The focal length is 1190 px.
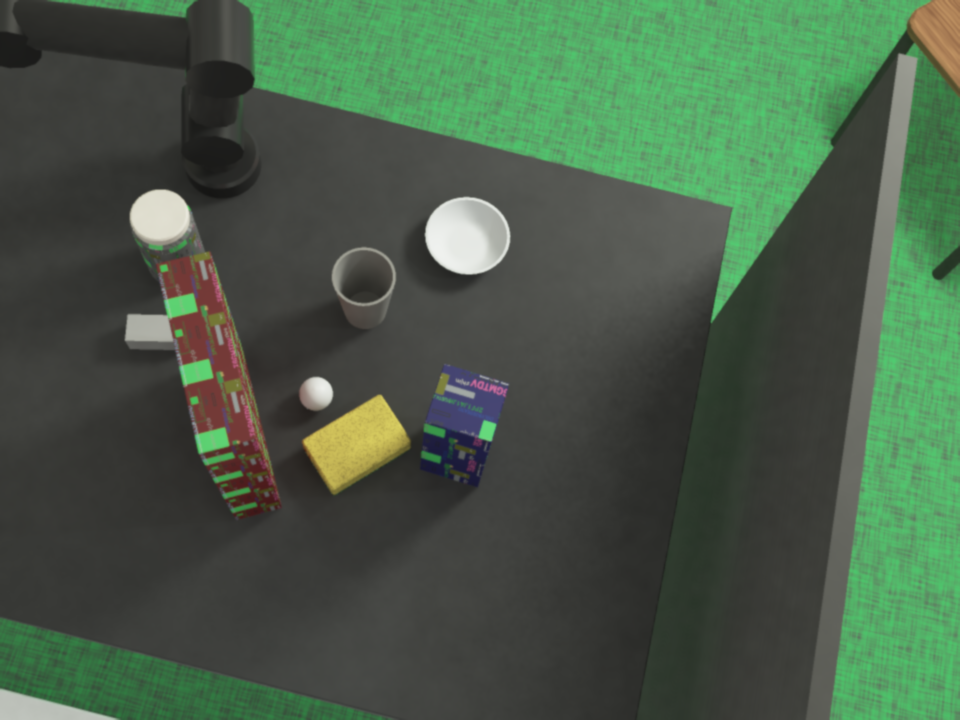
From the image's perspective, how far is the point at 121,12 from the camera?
132.8cm

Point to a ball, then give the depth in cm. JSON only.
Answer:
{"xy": [315, 393], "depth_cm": 141.8}

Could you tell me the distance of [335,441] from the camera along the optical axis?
55.35 inches

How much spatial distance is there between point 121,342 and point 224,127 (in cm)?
29.3

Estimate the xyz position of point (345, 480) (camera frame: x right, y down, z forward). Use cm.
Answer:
(-15.7, 14.1, 139.1)

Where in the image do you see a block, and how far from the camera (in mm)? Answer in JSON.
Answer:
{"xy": [149, 332], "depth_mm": 1439}

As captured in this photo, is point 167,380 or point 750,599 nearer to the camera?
point 750,599

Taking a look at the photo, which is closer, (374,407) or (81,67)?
(374,407)

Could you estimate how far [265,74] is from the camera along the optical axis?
2.694 metres

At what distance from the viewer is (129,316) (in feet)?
4.737

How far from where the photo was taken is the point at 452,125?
2685mm

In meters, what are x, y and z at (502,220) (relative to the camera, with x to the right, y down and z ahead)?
(0.029, -0.179, 1.527)

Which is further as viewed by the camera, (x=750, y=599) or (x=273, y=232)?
(x=273, y=232)

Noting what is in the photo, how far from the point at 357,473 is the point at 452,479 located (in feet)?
0.385

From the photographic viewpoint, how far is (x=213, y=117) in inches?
54.69

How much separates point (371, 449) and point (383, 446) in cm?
1.5

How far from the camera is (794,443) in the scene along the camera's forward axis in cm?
126.5

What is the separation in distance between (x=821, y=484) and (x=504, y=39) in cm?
187.3

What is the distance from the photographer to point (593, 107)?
2728mm
